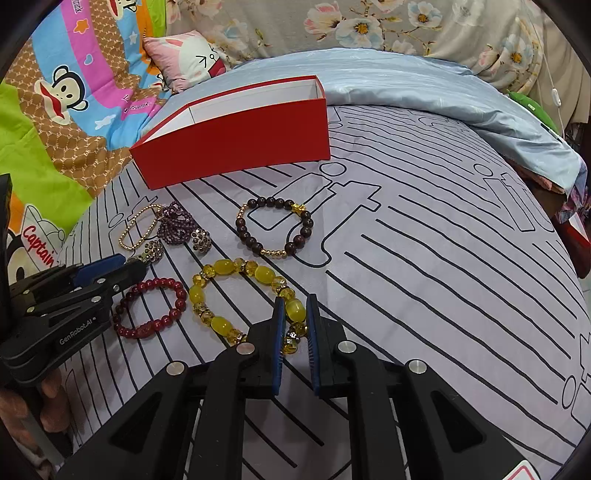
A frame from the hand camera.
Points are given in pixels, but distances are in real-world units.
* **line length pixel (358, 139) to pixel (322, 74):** 33.7 cm
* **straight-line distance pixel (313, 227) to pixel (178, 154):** 17.1 cm
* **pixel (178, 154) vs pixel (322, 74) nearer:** pixel (178, 154)
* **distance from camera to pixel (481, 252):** 12.6 cm
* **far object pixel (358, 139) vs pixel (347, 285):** pixel (358, 139)
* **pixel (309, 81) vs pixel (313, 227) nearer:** pixel (313, 227)
